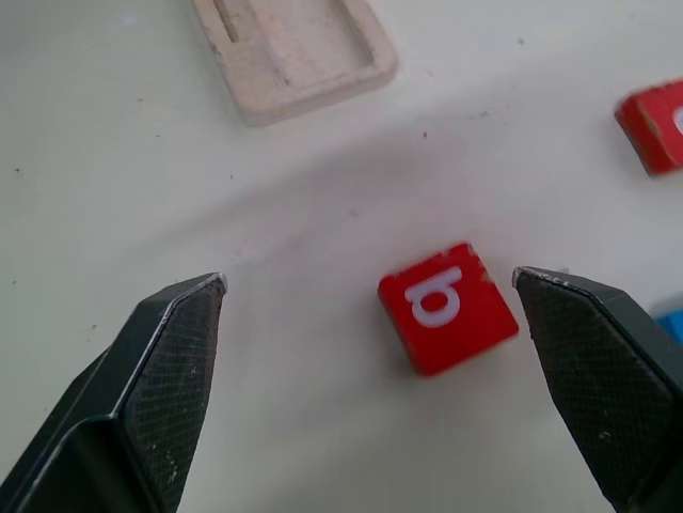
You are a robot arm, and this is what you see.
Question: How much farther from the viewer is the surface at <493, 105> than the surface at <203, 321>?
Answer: 3 inches

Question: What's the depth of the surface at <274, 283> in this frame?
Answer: 5 inches

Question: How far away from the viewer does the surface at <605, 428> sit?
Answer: 3 inches

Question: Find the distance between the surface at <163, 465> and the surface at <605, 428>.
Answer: 3 inches

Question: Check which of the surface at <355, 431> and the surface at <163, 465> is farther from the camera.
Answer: the surface at <355, 431>

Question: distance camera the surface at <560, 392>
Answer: 3 inches

